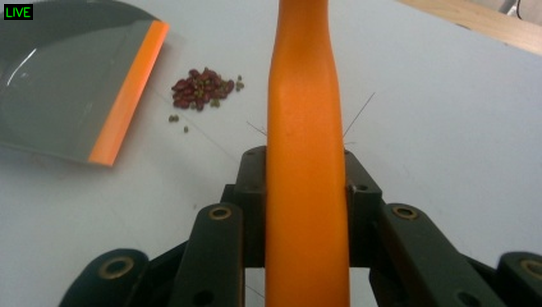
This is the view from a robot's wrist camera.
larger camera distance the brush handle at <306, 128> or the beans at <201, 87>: The beans.
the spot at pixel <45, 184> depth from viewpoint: 22 cm.
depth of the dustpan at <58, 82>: 27 cm.
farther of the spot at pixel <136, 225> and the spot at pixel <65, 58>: The spot at pixel <65, 58>.
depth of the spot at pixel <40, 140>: 24 cm.
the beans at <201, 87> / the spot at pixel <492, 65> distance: 29 cm.
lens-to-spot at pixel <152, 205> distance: 21 cm.
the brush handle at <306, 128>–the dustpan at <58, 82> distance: 30 cm.
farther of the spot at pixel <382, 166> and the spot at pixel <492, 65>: The spot at pixel <492, 65>.
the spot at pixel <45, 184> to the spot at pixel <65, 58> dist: 14 cm.
